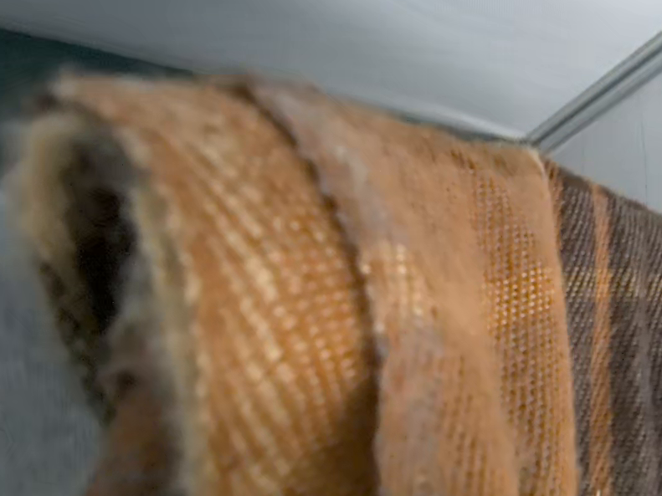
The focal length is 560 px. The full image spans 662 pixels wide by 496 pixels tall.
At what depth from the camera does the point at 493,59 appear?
0.64 m

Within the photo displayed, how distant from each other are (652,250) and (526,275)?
0.175 feet

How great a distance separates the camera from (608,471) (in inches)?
5.01

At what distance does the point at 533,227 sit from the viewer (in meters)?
0.13

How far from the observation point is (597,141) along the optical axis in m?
0.71

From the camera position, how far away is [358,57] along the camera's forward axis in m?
0.60

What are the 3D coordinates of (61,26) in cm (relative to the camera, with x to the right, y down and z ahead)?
(-19.7, -15.5, 51.0)

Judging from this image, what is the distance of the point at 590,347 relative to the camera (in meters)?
0.13

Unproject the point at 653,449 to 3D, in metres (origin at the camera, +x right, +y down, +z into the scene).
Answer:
(0.087, 0.051, 0.133)

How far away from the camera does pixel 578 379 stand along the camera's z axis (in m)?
0.13

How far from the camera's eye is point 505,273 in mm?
118

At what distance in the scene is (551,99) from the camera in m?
0.72

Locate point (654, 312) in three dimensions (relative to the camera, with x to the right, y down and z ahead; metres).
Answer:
(0.090, 0.016, 0.141)
